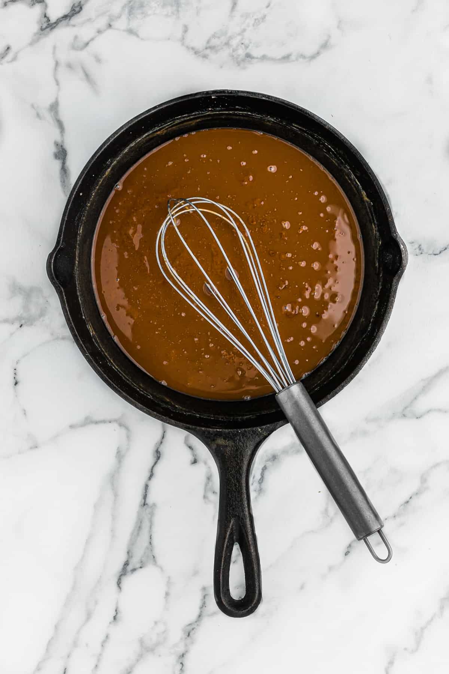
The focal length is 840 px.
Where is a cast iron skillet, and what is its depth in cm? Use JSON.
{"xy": [201, 414], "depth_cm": 67.9}
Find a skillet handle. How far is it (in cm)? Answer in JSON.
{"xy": [236, 515], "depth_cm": 63.0}
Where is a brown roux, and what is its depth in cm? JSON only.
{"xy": [278, 234], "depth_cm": 64.7}
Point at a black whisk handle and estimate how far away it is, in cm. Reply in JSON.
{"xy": [331, 465], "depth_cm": 58.9}
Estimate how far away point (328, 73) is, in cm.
68.5
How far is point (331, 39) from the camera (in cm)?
68.6
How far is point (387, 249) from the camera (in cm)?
65.1
